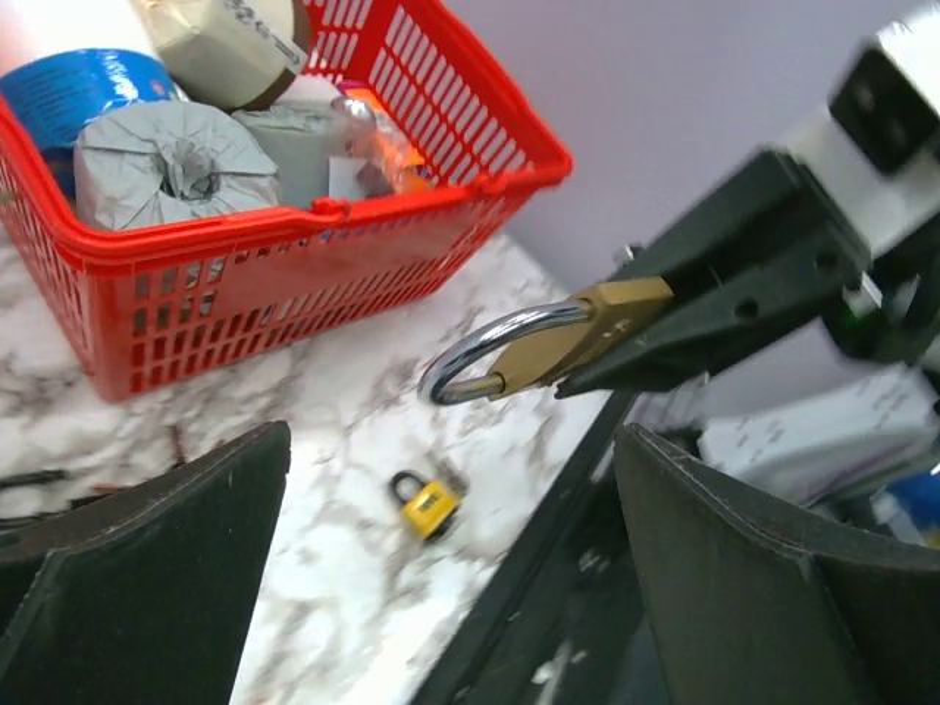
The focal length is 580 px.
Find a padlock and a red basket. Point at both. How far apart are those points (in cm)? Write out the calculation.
Padlock: pixel (429, 513), depth ≈ 52.5 cm
Red basket: pixel (165, 304), depth ≈ 36.7 cm
Difference across the image ≈ 23.6 cm
Depth difference = 52.5 - 36.7 = 15.8 cm
Distance = √(difference across the image² + depth difference²) = √(23.6² + 15.8²) = 28.4 cm
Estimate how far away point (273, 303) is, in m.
0.461
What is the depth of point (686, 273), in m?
0.240
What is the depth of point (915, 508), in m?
1.010
